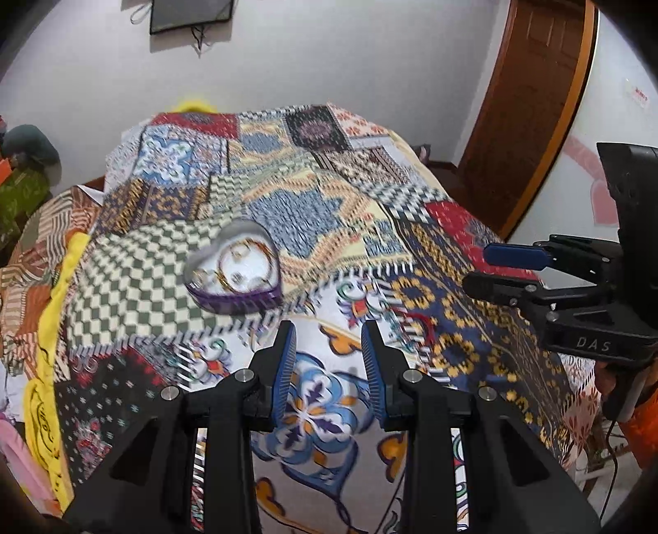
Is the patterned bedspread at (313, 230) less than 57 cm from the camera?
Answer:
Yes.
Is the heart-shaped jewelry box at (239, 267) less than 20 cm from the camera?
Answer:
No.
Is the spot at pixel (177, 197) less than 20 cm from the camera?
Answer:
No.
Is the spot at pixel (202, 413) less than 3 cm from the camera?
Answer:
No.
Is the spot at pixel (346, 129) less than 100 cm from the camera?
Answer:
Yes.
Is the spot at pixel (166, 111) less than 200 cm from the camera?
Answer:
Yes.
